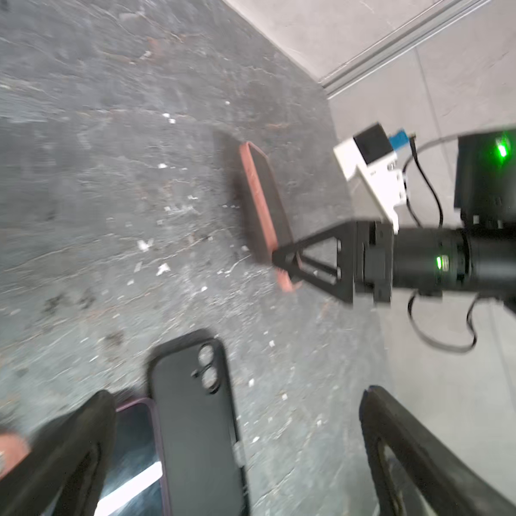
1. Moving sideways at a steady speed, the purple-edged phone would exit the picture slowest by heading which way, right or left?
Right
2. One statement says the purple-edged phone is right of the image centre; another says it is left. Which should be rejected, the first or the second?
The first
